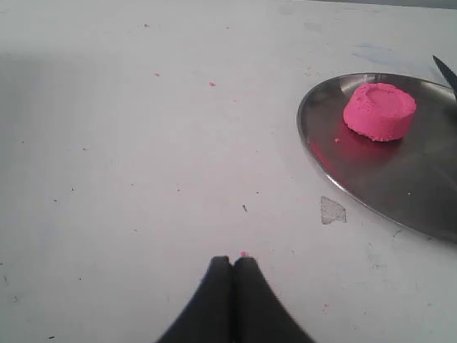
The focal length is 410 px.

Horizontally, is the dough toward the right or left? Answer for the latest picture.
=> right
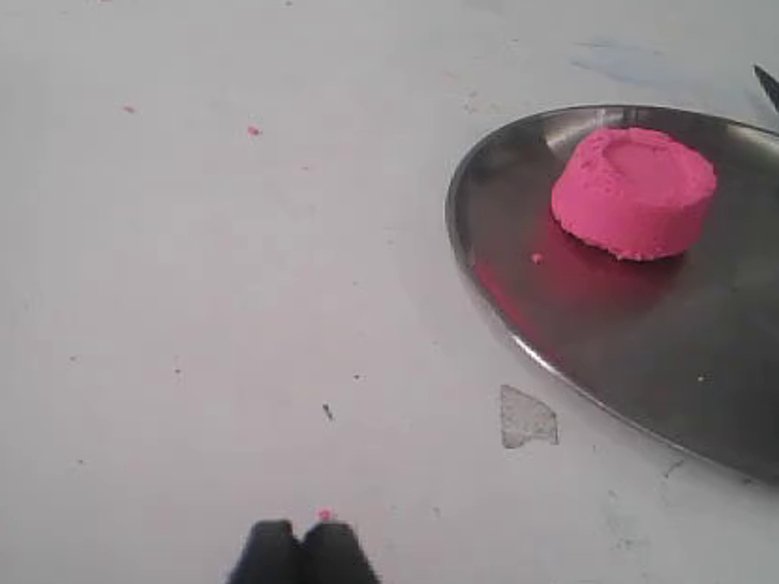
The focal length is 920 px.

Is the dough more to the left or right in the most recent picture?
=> right
